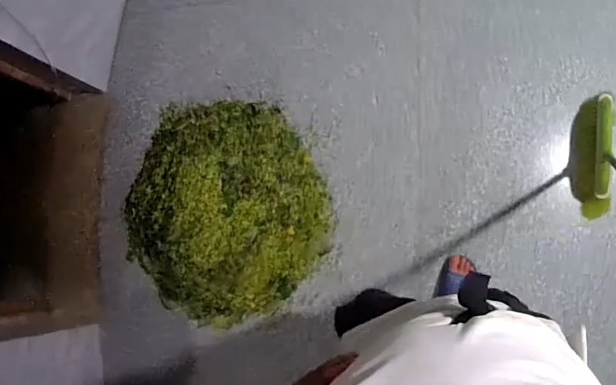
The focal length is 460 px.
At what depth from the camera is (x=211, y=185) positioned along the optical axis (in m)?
1.31

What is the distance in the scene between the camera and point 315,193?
147.6 centimetres

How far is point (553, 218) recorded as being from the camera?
1302 mm

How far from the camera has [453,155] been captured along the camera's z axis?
1.40m

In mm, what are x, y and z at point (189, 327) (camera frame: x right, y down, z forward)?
(-435, 474, 1555)

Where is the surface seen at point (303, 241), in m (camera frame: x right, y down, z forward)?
(-0.017, 0.155, 1.473)

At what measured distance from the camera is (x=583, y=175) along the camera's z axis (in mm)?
1240

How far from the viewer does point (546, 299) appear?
127.2cm

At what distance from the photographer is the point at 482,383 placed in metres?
0.30

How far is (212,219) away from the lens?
4.361 feet

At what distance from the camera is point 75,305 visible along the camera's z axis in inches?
66.68
